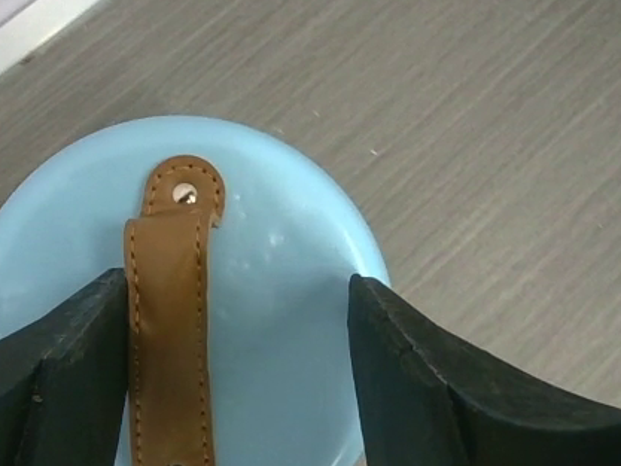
Q1. Report the point-to-point distance between the brown handle located at x=169, y=340 and pixel x=364, y=335. (Unit: inches) Number only.
A1. 1.9

Q2. Which lies at the greater depth: the brown handle located at x=169, y=340 or pixel x=206, y=58?
A2. pixel x=206, y=58

Q3. For this image, is the camera closer to pixel x=24, y=432 or not, when compared with pixel x=142, y=166? (yes/no)
A3. yes

